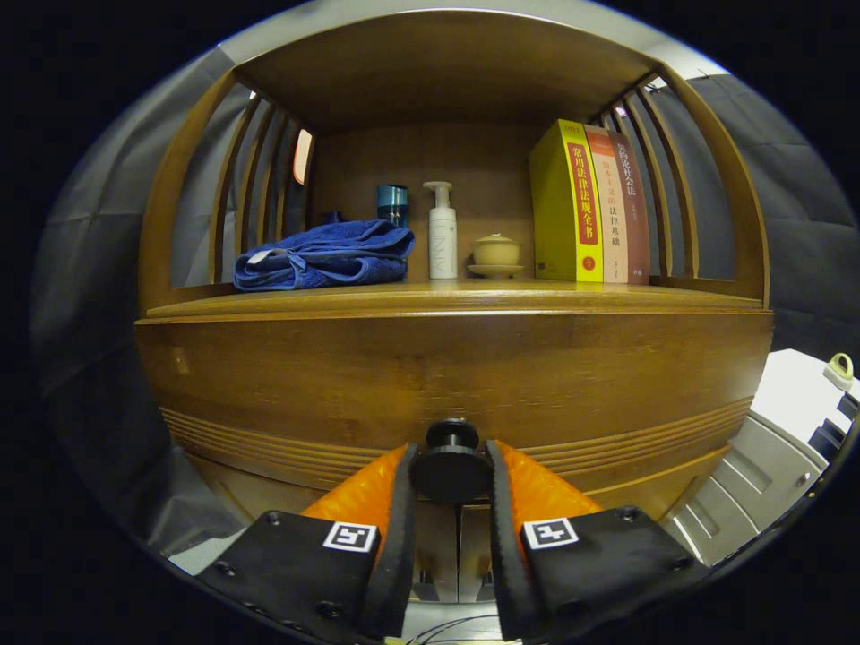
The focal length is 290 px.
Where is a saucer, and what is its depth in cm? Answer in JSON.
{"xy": [485, 270], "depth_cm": 42.9}
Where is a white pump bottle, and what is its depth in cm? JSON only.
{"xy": [442, 216], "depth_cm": 43.2}
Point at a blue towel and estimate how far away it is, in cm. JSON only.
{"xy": [350, 252], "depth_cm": 23.7}
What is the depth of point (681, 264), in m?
0.277
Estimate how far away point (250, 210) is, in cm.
30.3
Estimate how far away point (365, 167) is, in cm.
45.5
